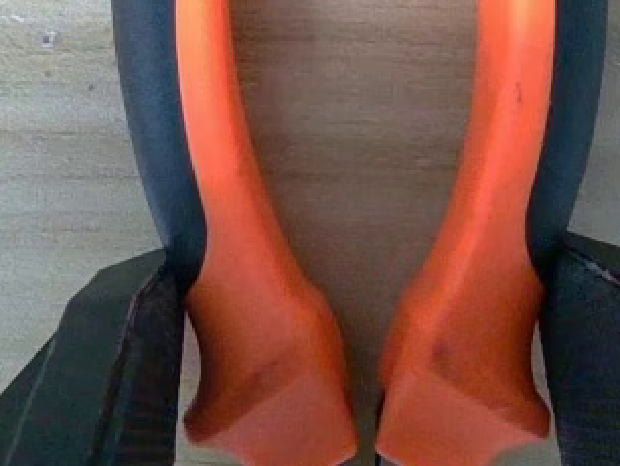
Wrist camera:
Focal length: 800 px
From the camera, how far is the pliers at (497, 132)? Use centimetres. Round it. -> 8 cm
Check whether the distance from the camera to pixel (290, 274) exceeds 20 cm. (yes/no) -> no
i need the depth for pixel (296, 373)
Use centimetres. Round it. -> 9 cm
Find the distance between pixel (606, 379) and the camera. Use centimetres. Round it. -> 8 cm
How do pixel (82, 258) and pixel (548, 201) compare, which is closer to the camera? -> pixel (548, 201)
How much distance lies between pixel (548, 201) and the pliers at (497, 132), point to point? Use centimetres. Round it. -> 1 cm
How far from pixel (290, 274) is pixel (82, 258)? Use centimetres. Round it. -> 3 cm
